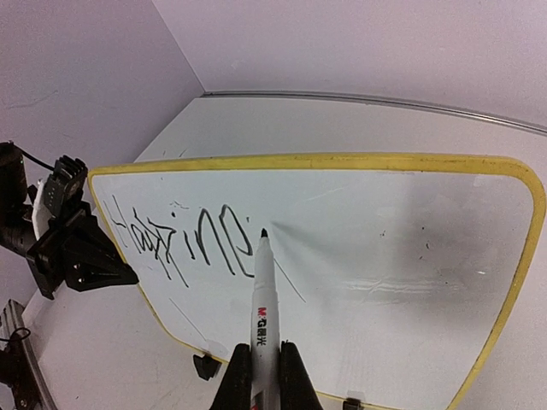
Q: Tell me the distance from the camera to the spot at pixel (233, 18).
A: about 52.3 cm
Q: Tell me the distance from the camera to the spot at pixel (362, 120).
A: about 44.5 cm
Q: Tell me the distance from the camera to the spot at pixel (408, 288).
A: about 12.7 cm
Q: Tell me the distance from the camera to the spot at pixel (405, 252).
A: about 11.9 cm
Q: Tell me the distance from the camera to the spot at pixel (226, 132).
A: about 56.9 cm
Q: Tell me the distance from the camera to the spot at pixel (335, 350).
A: about 17.7 cm
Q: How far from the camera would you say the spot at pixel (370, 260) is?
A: about 13.0 cm
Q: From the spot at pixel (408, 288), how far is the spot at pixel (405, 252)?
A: about 2.2 cm
